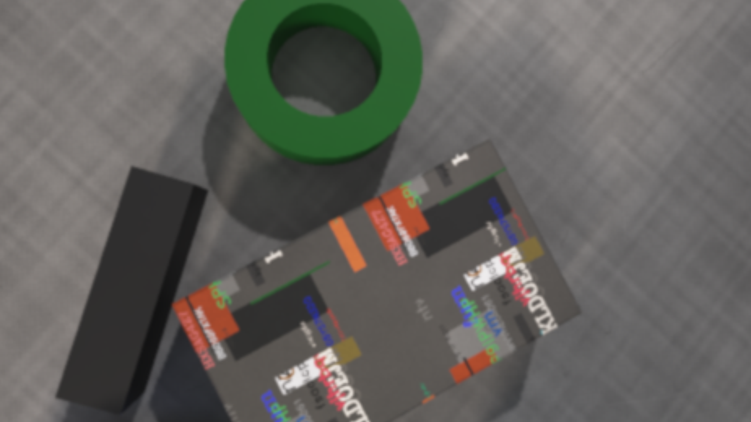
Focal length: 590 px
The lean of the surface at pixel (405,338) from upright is 90°.
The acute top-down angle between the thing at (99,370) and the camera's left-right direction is 74°.
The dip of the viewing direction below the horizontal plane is 84°.
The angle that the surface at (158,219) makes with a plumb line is 90°.
